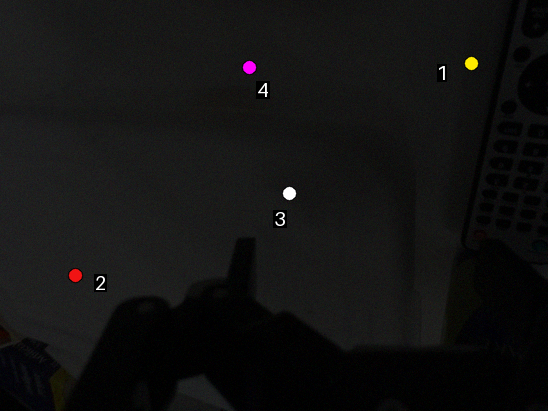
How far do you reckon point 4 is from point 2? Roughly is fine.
Close to 7in.
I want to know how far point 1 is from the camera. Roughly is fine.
The depth is 8in.
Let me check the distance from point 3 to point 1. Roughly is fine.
About 5in.
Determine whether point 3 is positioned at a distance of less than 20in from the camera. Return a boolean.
True
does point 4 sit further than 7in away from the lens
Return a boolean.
True
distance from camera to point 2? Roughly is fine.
It's 11in away.
